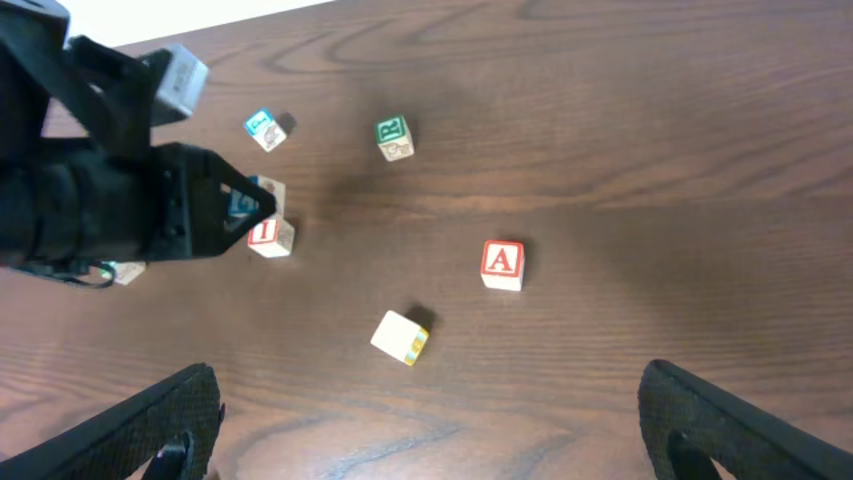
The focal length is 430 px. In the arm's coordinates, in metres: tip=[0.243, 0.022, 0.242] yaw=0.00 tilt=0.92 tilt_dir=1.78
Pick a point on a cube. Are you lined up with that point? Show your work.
Cube: at (401, 335)
Spot straight below the gripper: (515, 437)
Offset right in the picture ≈ -0.079 m
Offset up in the picture ≈ 0.072 m
Picture right, in the arm's axes = (cos(yaw), sin(yaw)) = (cos(0.00), sin(0.00)) = (1.000, 0.000)
Picture up, in the arm's axes = (-sin(yaw), cos(yaw)) = (0.000, 1.000)
Move = offset right * picture right + offset up * picture up = -0.079 * (1.000, 0.000) + 0.072 * (0.000, 1.000) = (-0.079, 0.072) m
Goal = tip + move = (0.243, 0.022) + (-0.079, 0.072) = (0.164, 0.094) m
Length of the move = sqrt((-0.079)^2 + 0.072^2) = 0.107 m
Lined up (within 0.02 m)? 0.107 >= 0.02, so no
